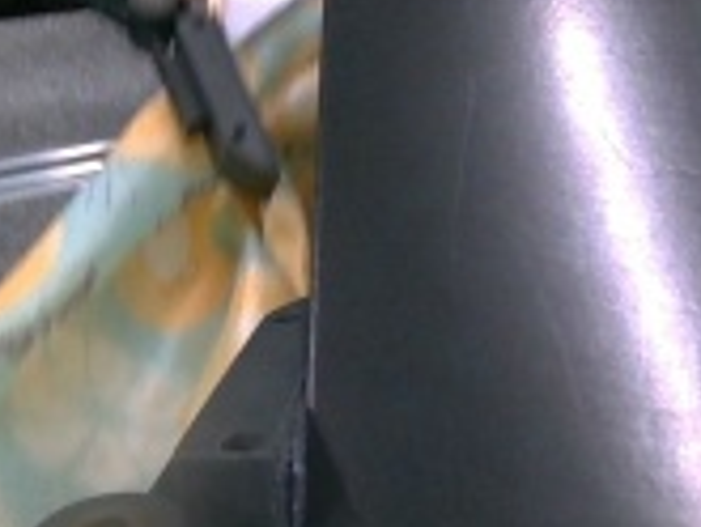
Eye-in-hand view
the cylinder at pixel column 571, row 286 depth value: 8.5 centimeters
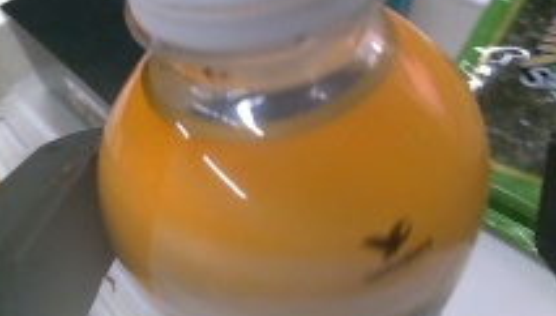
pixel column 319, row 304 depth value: 7.5 centimeters
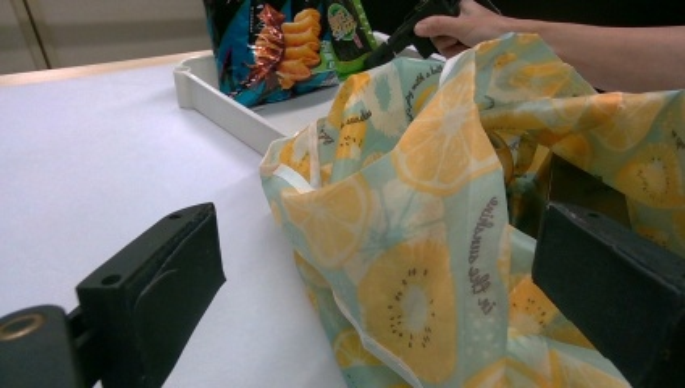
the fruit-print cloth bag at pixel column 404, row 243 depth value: 12.7 centimeters
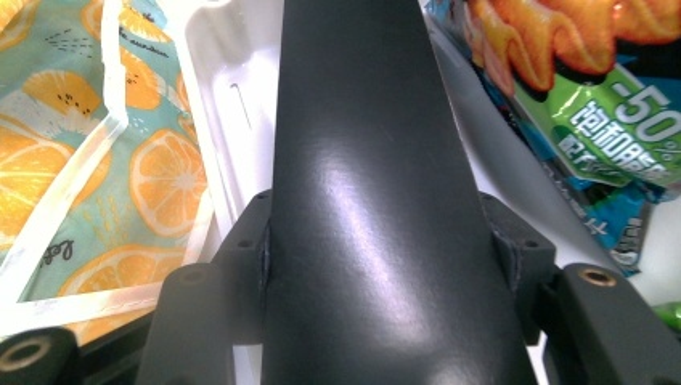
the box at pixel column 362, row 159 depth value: 8.5 centimeters
